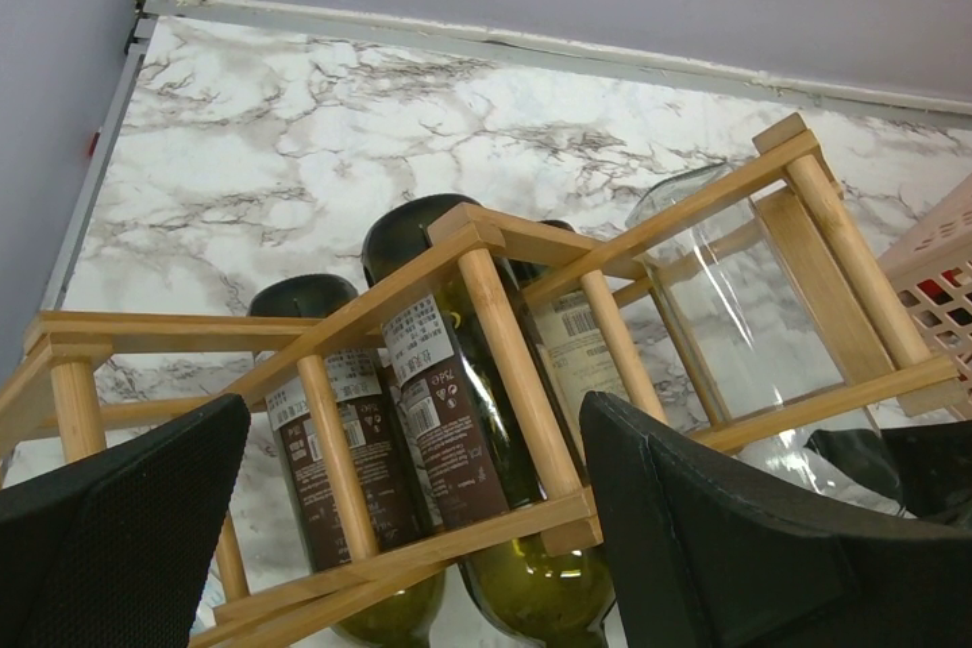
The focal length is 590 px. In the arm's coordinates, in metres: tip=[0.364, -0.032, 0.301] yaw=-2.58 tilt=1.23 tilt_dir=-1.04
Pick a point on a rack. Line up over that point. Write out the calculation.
Rack: at (43, 405)
Where the gripper would land: (398, 479)
Error right in the picture: about -0.135 m
Error up in the picture: about 0.015 m
Picture right, in the arm's axes = (cos(yaw), sin(yaw)) = (cos(-2.58), sin(-2.58)) = (-0.846, -0.533)
Picture up, in the arm's axes = (-sin(yaw), cos(yaw)) = (0.533, -0.846)
Move = error right * picture right + error up * picture up = -0.135 * (-0.846, -0.533) + 0.015 * (0.533, -0.846) = (0.122, 0.059) m
Goal = tip + move = (0.364, -0.032) + (0.122, 0.059) = (0.486, 0.027) m
Distance to move = sqrt(0.122^2 + 0.059^2) = 0.136 m
Lined up before moving (within 0.02 m)? 0.136 >= 0.02, so no
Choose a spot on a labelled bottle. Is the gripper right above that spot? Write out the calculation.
Labelled bottle: at (581, 363)
Where the gripper would land: (398, 479)
Error right in the picture: about 0.102 m
Error up in the picture: about 0.063 m
Picture right, in the arm's axes = (cos(yaw), sin(yaw)) = (cos(-2.58), sin(-2.58)) = (-0.846, -0.533)
Picture up, in the arm's axes = (-sin(yaw), cos(yaw)) = (0.533, -0.846)
Move = error right * picture right + error up * picture up = 0.102 * (-0.846, -0.533) + 0.063 * (0.533, -0.846) = (-0.053, -0.108) m
Goal = tip + move = (0.364, -0.032) + (-0.053, -0.108) = (0.311, -0.140) m
Distance to move = sqrt((-0.053)^2 + (-0.108)^2) = 0.120 m
Lined up (within 0.02 m)? 0.120 >= 0.02, so no
